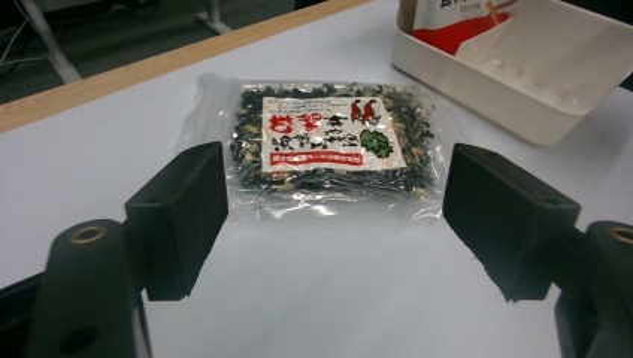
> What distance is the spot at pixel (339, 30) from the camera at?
47.6 cm
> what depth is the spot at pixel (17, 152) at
27.7 cm
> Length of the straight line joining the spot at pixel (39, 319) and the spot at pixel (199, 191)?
4.2 cm
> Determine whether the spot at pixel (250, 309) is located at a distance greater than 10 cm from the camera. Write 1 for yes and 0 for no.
1
